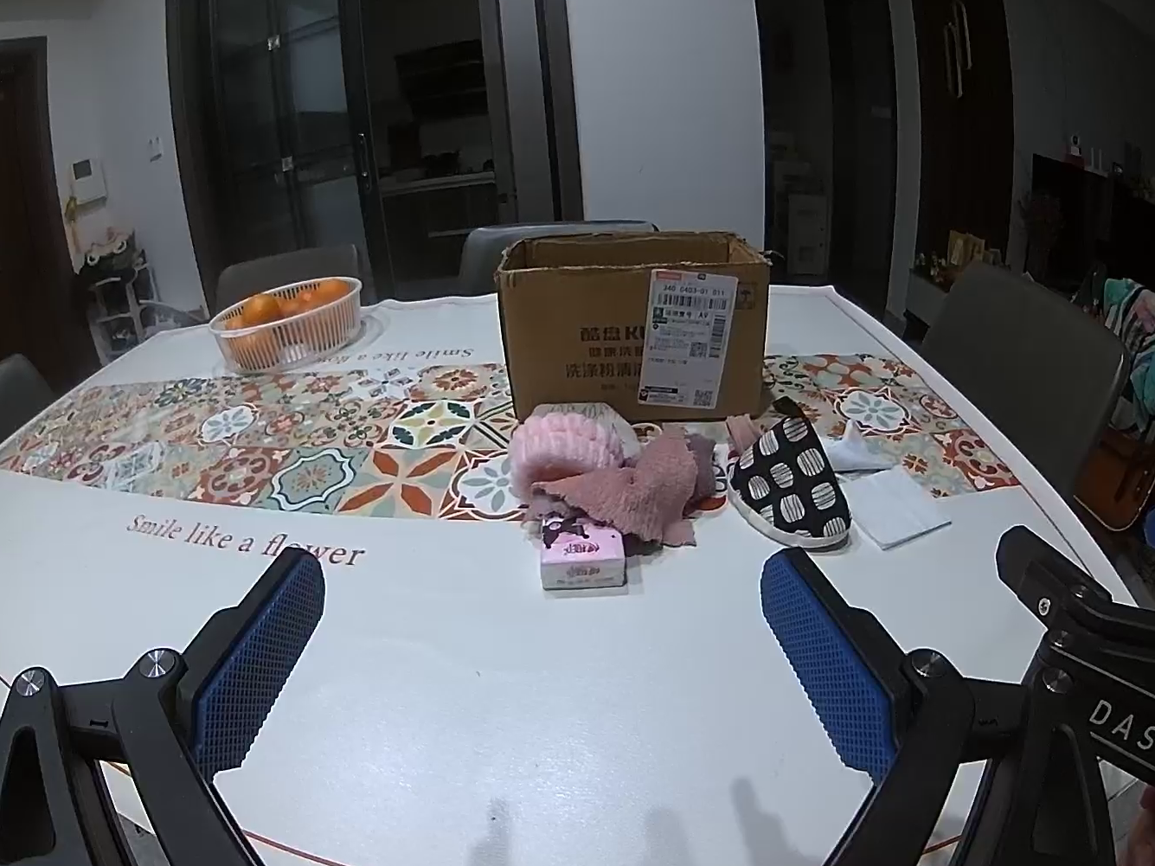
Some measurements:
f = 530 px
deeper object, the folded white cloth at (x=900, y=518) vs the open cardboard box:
the open cardboard box
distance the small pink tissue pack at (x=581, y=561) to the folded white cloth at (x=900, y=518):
246 millimetres
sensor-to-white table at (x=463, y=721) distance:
243 millimetres
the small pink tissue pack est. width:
53 millimetres
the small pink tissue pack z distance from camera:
312 millimetres
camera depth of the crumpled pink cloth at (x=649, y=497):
341 millimetres
